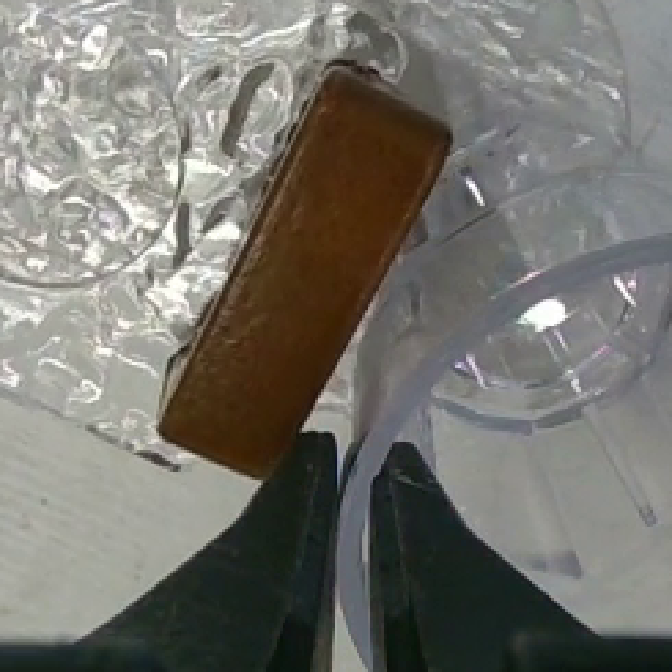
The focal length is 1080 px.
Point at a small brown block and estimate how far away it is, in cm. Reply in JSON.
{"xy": [363, 160], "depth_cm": 13.8}
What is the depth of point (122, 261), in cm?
22.8
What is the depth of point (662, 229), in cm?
21.7
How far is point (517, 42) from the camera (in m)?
0.212
